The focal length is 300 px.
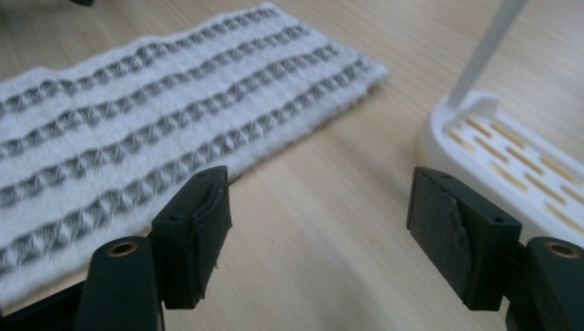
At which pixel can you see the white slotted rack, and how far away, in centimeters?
(497, 166), 16.2 centimeters

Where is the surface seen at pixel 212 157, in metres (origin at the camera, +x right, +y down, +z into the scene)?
(-0.045, -0.004, 0.173)

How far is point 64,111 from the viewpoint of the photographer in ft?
0.619

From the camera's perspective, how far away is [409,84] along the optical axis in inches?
8.51

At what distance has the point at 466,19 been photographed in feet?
0.880

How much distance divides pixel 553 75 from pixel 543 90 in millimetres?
23

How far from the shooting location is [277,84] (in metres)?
0.210

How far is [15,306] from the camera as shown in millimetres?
127

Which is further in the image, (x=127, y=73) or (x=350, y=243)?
(x=127, y=73)

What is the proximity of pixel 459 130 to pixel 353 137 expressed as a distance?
6.1 cm

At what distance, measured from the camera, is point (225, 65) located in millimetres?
220

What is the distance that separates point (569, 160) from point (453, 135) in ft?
0.206

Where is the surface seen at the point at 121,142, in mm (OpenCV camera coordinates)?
(-101, -13, 177)

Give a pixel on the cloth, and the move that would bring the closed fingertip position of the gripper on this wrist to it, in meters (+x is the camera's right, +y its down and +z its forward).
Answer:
(157,131), offset (-0.091, -0.027, 0.071)

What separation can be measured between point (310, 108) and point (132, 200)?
11.9 cm

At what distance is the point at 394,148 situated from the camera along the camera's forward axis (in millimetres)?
183

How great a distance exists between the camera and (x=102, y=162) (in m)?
0.169

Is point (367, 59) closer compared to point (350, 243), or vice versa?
point (350, 243)

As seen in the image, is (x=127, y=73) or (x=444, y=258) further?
(x=127, y=73)
